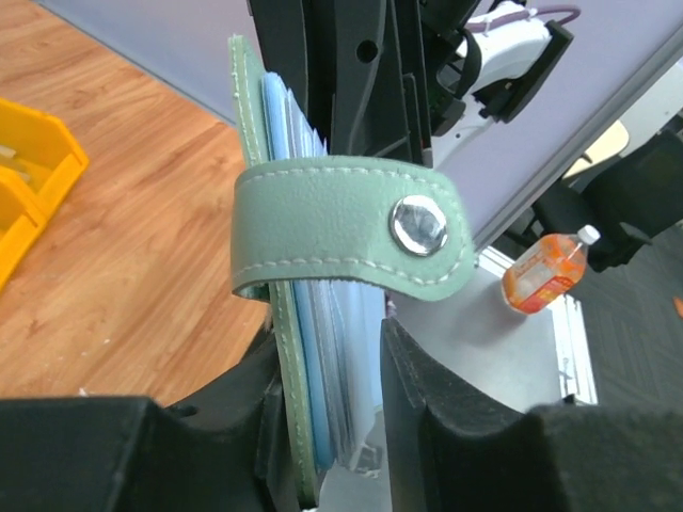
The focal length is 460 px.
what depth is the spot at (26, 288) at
about 19.8 inches
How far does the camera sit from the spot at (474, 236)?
about 37.6 inches
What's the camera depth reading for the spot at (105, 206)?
about 24.3 inches
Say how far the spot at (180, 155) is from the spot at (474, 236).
about 23.1 inches
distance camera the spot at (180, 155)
about 29.4 inches
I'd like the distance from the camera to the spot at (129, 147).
about 27.8 inches
